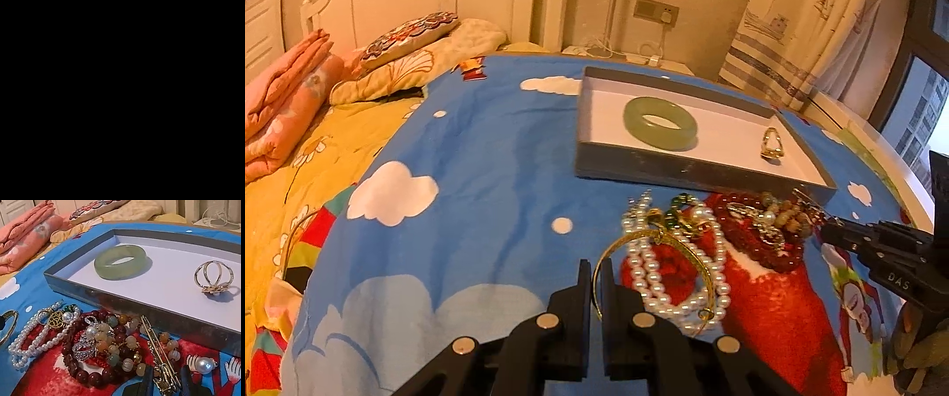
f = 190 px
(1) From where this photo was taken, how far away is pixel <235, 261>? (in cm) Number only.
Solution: 23.5
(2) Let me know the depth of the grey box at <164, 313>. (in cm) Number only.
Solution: 15.0
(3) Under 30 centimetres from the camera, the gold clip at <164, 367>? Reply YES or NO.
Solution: YES
